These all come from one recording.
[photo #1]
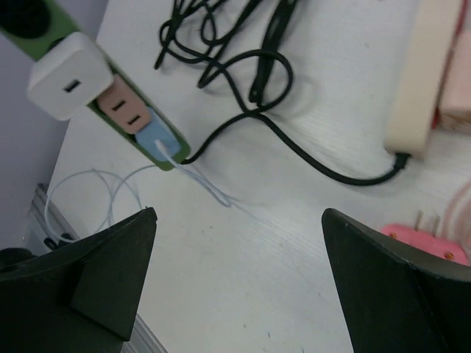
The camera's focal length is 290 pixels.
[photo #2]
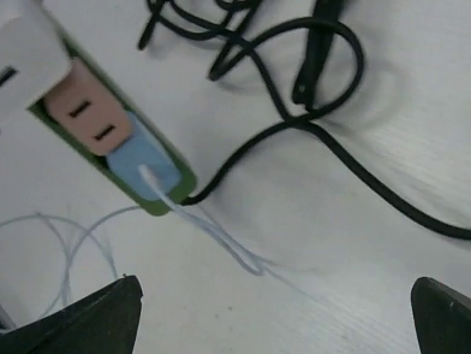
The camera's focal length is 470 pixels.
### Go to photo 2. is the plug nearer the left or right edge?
left

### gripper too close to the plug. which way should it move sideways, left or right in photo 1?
right

